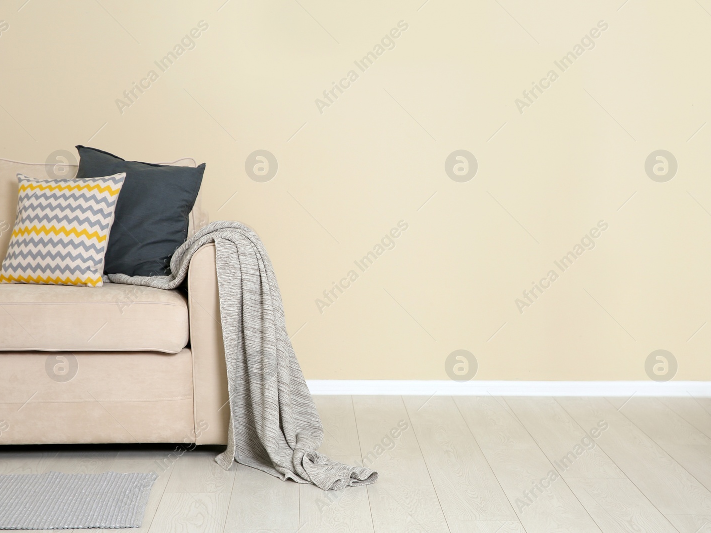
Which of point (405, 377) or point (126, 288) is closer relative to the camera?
point (126, 288)

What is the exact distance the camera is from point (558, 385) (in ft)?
9.38

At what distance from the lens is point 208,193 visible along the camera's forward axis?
2782 millimetres

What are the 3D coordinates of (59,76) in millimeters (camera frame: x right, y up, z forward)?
(-1262, 809, 2741)

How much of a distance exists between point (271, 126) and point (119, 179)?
762 mm

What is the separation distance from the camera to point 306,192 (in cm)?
279

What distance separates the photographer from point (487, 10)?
2737 millimetres

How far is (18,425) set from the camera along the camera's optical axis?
198cm

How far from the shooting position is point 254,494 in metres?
1.83

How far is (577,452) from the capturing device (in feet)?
7.16

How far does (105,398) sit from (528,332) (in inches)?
70.0

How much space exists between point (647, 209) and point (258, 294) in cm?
184

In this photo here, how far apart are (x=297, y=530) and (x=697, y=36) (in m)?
2.61

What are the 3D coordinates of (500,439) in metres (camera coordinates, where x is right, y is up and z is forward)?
(0.52, -0.62, 2.30)

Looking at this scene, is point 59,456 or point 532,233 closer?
point 59,456

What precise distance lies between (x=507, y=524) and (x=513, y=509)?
0.31 ft

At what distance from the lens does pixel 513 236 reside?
111 inches

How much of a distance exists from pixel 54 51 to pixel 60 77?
0.35ft

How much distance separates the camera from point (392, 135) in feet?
9.13

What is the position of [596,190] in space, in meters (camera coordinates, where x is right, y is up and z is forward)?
(1.07, 0.34, 2.83)

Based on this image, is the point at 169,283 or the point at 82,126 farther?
the point at 82,126
